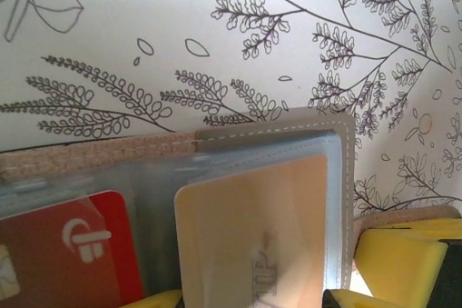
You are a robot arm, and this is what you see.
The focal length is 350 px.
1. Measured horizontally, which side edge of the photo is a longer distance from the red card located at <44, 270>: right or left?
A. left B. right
B.
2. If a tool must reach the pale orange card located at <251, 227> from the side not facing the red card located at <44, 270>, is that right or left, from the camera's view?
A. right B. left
A.
